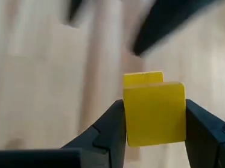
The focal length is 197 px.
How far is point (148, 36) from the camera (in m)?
0.11
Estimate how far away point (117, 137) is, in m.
0.08
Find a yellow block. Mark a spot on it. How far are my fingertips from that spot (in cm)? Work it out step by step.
Where the fingertips would meet: pixel (153, 108), depth ≈ 10.9 cm
Yellow block: pixel (155, 114), depth ≈ 9.2 cm
Forward = object depth − fingertip depth = 9.2 − 10.9 = -1.7 cm
Right of the fingertips ≈ -0.1 cm
Down from the fingertips ≈ 0.0 cm
Total distance = √(forward² + right² + down²) = √((-1.7)² + (-0.1)² + 0.0²) = 1.7 cm
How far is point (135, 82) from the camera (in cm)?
10.2
